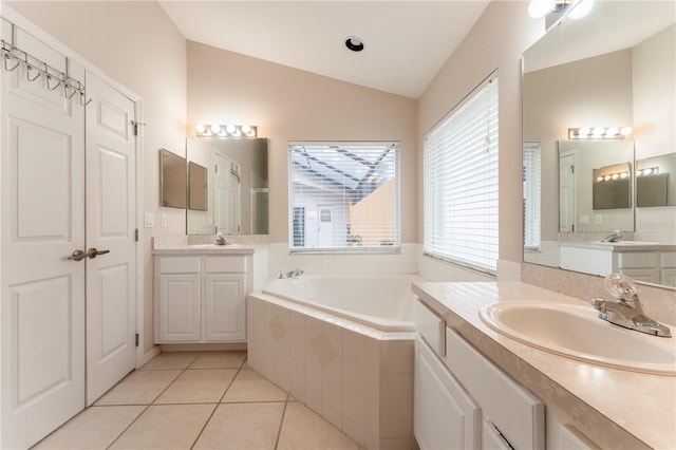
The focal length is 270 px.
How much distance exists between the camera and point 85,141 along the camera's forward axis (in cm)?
164

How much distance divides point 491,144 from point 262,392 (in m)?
2.15

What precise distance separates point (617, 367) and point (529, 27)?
60.4 inches

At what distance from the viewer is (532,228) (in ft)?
4.35

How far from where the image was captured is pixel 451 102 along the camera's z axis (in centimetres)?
214

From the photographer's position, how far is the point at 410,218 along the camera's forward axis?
299cm

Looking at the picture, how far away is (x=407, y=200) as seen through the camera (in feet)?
9.81

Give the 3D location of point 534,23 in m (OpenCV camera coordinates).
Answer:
(0.95, -0.97, 1.31)

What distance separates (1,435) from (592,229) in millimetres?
2658

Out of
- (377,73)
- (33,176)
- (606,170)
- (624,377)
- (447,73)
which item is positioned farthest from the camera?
(377,73)

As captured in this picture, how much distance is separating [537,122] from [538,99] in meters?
0.10

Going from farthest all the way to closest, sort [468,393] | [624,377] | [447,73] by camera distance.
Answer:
[447,73] → [468,393] → [624,377]

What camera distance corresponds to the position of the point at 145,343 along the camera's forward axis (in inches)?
86.4

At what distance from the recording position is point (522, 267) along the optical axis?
1384mm

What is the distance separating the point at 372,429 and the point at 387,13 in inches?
100

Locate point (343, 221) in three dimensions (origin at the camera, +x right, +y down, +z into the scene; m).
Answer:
(0.06, -0.04, 3.02)

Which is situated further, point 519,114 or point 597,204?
point 519,114

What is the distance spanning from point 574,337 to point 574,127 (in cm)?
82

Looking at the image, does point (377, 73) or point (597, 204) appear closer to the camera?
point (597, 204)

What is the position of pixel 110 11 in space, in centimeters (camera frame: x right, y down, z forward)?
(-155, -146, 186)

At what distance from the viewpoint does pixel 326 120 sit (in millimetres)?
2943

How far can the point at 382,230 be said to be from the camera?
3.02 m

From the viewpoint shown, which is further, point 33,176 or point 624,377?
point 33,176
